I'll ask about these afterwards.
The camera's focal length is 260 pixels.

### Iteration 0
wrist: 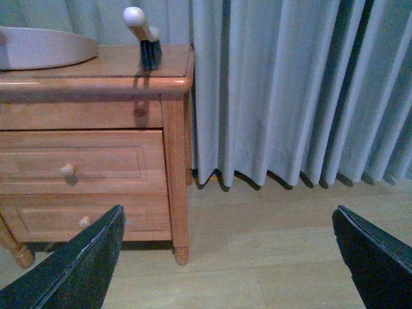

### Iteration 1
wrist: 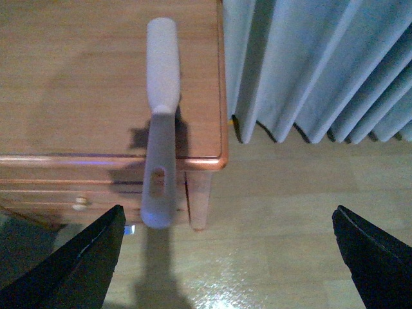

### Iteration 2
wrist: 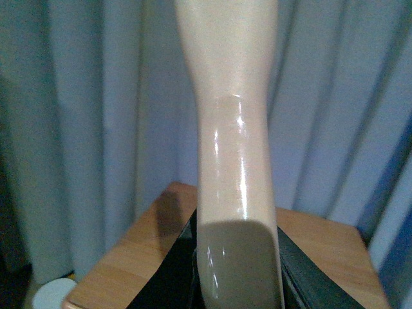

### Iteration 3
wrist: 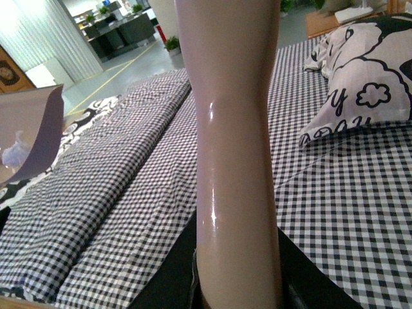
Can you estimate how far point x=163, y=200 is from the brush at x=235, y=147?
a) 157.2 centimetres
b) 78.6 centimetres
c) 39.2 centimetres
b
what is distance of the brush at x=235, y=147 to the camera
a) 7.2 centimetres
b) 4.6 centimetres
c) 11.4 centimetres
a
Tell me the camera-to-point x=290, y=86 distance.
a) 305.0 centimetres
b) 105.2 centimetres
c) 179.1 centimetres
b
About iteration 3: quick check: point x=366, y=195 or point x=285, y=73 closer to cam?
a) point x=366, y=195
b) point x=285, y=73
a
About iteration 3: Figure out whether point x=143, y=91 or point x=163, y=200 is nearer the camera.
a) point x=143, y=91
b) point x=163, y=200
b
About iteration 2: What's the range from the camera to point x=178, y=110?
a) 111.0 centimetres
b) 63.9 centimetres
b
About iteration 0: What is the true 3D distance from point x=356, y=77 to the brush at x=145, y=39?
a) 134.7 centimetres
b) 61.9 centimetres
b
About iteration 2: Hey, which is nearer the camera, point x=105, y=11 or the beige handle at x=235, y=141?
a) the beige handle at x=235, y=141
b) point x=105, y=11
a
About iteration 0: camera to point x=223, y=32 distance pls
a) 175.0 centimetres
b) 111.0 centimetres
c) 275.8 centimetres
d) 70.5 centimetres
d
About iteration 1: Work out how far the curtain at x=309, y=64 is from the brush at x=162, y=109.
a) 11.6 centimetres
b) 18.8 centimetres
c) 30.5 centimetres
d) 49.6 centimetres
d
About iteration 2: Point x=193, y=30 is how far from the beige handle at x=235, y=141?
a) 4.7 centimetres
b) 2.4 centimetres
a
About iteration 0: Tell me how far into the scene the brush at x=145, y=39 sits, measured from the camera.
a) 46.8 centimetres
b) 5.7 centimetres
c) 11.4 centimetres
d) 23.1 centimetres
a
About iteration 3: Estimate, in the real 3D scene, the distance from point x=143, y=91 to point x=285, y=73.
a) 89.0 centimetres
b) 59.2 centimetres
a
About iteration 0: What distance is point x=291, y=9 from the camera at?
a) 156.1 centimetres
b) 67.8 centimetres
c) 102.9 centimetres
b
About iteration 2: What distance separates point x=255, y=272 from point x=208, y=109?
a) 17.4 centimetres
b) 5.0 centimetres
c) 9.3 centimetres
b
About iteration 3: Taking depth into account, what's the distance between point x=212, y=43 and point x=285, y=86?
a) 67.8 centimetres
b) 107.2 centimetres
b
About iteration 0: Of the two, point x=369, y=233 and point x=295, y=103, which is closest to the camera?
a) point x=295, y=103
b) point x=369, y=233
b
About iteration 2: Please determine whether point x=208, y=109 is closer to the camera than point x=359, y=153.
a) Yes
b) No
a
